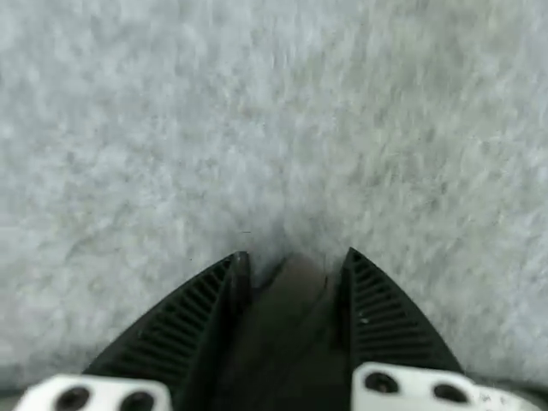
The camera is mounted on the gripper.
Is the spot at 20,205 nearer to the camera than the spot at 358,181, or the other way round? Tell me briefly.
the spot at 20,205
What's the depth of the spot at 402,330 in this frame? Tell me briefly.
Around 0.091 meters.
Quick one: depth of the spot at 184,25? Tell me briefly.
The camera is 0.104 meters from the spot at 184,25.
